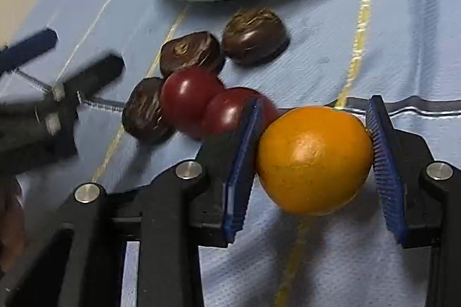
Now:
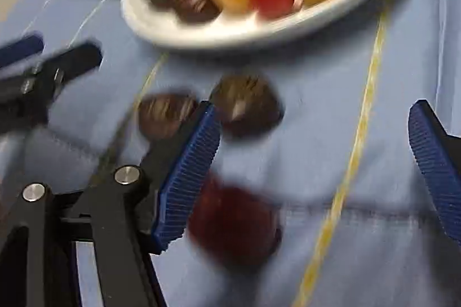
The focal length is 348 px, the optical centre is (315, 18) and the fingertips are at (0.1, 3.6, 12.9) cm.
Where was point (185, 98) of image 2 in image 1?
[203, 34]
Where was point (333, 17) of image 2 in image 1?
out of view
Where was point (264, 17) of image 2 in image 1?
out of view
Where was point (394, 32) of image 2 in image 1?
out of view
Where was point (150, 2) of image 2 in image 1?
out of view
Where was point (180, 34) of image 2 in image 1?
out of view
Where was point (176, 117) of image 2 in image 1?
[195, 52]
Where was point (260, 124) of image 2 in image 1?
[270, 49]
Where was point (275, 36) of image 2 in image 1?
out of view
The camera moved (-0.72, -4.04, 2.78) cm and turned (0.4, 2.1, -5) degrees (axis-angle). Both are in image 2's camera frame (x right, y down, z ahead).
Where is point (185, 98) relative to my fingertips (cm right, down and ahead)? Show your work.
In image 1: (203, 34)
Lens distortion: too large to triangulate
Depth by eye ≈ 18.7 cm
Right of the camera ≈ -7.5 cm
Down from the camera ≈ 4.7 cm
Offset = (right, down, depth) - fingertips = (-7.5, 4.7, 18.7) - (0.1, 3.6, 12.9) = (-7.6, 1.1, 5.8) cm
Is that point where the fingertips would close? no
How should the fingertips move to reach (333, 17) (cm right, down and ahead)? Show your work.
In image 1: out of view, so can't triangulate
Depth by eye ≈ 20.3 cm
Right of the camera = (x - centre x) × depth / focal length = (333 - 315) × 20.3 / 348 = 1.1 cm
Down from the camera = (y - centre y) × depth / focal length = (17 - 18) × 20.3 / 348 = -0.1 cm
Offset = (right, down, depth) - fingertips = (1.1, -0.1, 20.3) - (0.1, 3.6, 12.9) = (1.0, -3.7, 7.4) cm
Is that point where the fingertips would close? no
